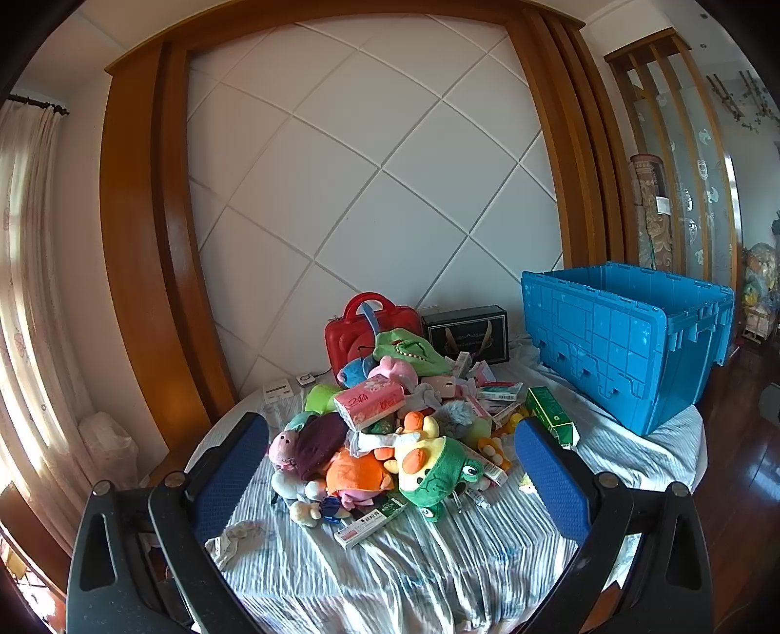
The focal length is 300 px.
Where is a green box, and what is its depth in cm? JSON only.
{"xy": [540, 401], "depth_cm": 59.9}
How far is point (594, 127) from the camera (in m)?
0.858
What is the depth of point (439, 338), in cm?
92.6
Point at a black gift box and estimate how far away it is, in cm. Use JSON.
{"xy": [477, 331], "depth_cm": 92.1}
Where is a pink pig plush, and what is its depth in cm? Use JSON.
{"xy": [399, 370], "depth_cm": 63.0}
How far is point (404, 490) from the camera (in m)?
0.432
